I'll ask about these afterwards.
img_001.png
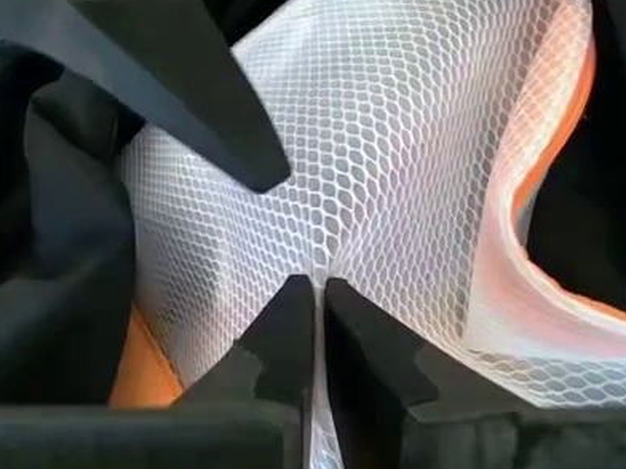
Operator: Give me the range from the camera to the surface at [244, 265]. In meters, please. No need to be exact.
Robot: 0.12
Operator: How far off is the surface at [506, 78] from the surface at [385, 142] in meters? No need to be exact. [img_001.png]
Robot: 0.04
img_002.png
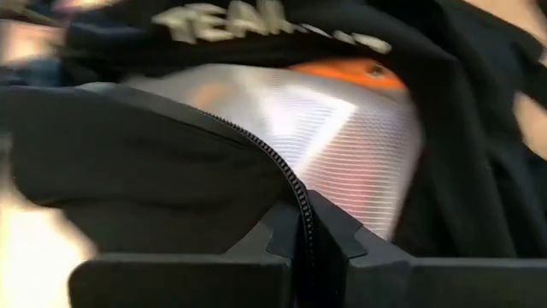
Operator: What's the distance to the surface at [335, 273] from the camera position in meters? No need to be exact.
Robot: 0.06
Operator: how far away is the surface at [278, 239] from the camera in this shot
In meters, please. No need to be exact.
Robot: 0.07
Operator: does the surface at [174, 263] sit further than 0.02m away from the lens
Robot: yes
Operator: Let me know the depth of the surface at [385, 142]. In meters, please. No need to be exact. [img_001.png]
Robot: 0.12
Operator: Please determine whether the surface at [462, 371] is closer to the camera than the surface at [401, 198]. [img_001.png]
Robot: yes
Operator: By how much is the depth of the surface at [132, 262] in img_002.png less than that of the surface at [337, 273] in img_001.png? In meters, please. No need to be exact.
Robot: 0.08
